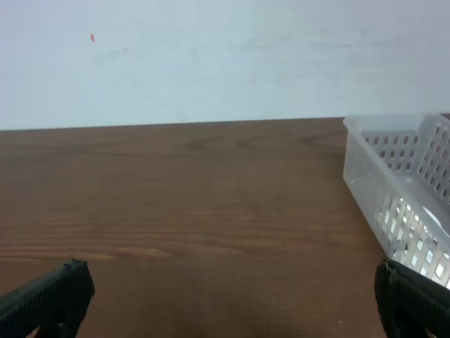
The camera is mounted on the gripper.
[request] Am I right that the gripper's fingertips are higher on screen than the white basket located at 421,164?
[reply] No.
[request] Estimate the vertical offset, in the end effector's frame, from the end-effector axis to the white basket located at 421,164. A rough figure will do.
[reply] 10 centimetres down.
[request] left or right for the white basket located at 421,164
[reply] right
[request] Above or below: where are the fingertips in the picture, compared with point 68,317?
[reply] Above.
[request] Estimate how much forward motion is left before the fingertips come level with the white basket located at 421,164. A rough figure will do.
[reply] 30 centimetres forward.
